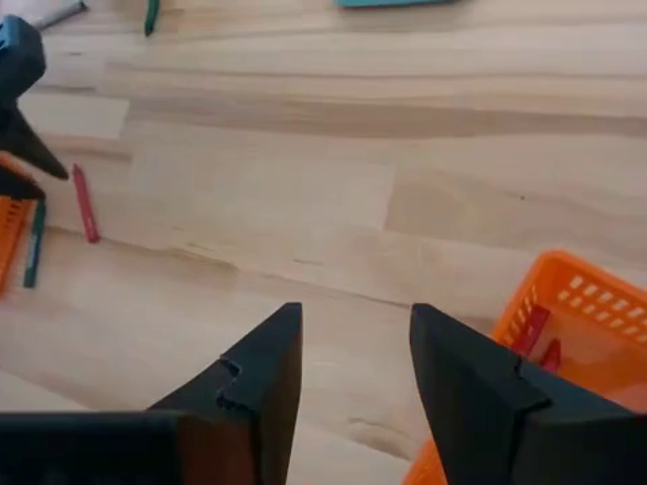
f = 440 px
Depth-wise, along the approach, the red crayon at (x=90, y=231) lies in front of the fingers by 27 cm.
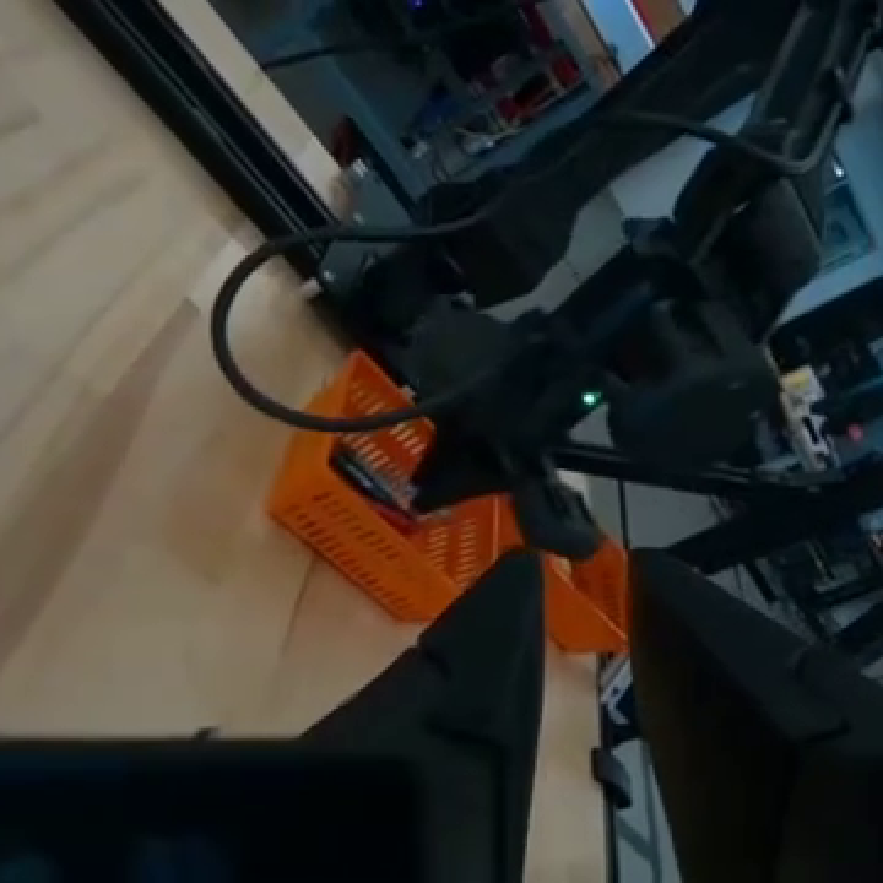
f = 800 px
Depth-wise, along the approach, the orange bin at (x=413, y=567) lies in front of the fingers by 32 cm.
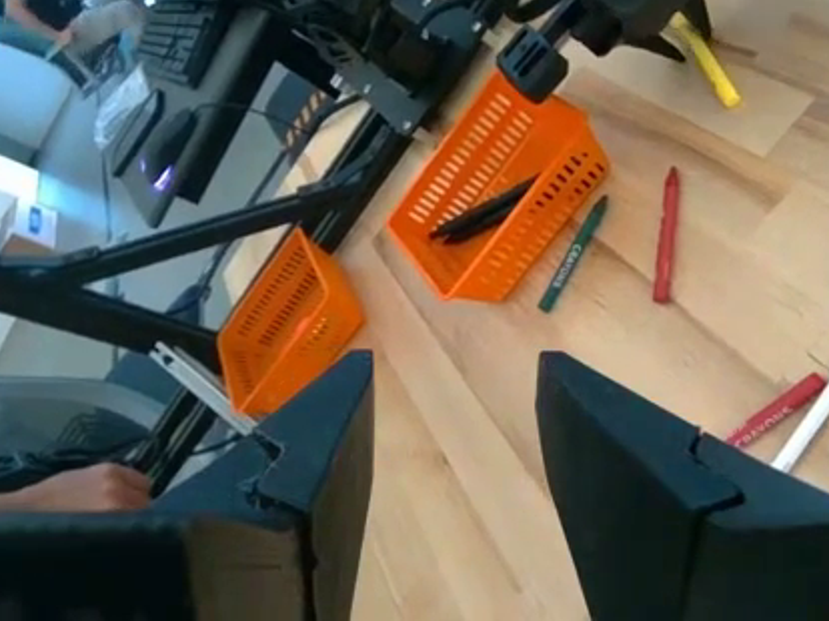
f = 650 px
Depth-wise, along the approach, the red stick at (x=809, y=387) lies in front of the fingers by 17 cm.
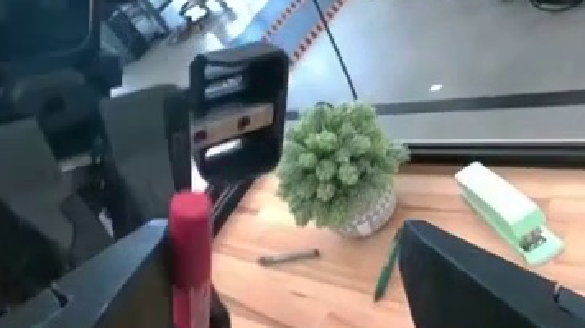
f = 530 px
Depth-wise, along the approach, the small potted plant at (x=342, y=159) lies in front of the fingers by 41 cm.
